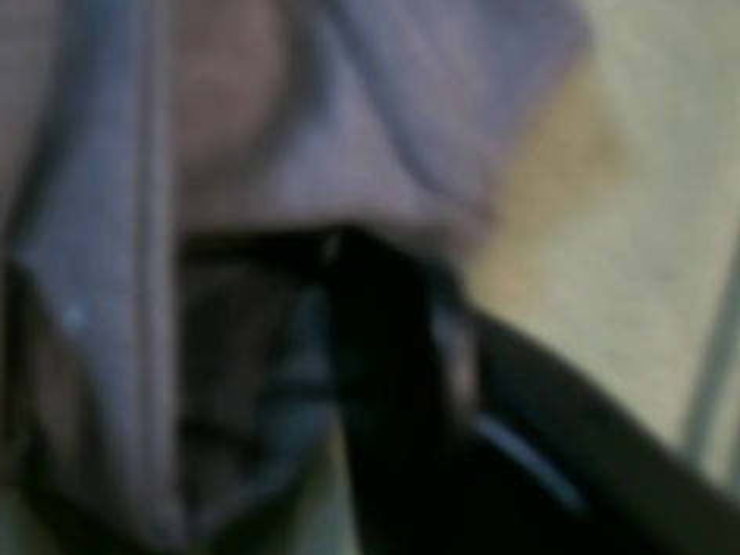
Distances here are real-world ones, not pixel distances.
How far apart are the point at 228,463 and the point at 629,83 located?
76 mm

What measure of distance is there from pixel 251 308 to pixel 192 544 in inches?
1.28

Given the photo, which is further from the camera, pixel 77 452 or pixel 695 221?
pixel 695 221

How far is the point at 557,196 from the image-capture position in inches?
5.03

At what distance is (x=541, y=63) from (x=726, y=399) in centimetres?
5.3

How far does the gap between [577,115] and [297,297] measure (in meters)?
0.048

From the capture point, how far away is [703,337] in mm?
132

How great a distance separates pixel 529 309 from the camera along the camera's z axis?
128 millimetres

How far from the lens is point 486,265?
0.398 feet

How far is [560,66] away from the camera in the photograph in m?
0.124

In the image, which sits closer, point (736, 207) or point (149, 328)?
point (149, 328)

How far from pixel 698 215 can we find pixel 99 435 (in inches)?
3.44

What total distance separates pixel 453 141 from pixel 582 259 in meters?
0.030

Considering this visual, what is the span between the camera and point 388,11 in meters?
0.112

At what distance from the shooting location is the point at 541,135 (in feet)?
0.406

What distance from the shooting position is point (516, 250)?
12.5cm

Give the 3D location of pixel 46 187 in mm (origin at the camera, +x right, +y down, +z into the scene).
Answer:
(-40, -11, 102)

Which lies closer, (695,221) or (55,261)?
(55,261)

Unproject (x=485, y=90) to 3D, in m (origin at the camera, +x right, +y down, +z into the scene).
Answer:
(0.013, -0.023, 0.114)

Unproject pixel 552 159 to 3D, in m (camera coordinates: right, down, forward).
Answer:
(0.023, -0.015, 0.126)

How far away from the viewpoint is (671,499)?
2.80 inches
